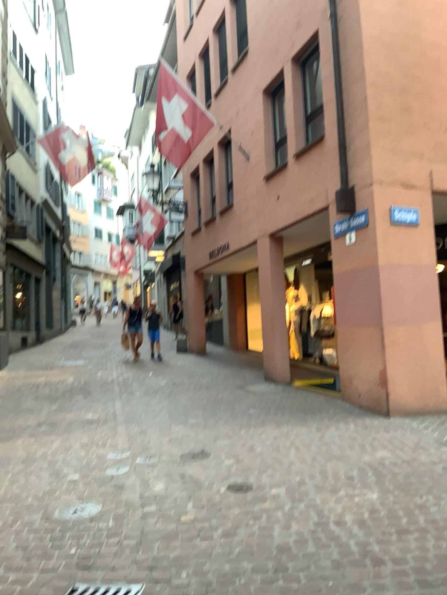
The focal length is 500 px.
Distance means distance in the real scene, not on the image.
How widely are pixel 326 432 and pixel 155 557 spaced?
2329mm

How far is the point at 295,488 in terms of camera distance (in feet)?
12.0

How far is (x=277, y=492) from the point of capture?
11.8ft

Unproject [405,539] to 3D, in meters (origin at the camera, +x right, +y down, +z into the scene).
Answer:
(1.03, 1.40, 2.82)

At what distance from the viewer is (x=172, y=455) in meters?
4.41

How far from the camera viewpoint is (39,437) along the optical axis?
16.0 feet

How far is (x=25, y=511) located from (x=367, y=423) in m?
3.06

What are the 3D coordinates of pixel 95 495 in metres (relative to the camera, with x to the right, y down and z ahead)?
(-0.96, 1.54, 3.76)

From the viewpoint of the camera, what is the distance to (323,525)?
302cm

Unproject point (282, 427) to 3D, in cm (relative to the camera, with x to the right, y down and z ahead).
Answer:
(57, 133, 484)

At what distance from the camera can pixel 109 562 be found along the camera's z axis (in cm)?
264

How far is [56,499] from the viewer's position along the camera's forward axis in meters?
3.63

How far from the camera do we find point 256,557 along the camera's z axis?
104 inches

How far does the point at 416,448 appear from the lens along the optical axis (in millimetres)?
4059
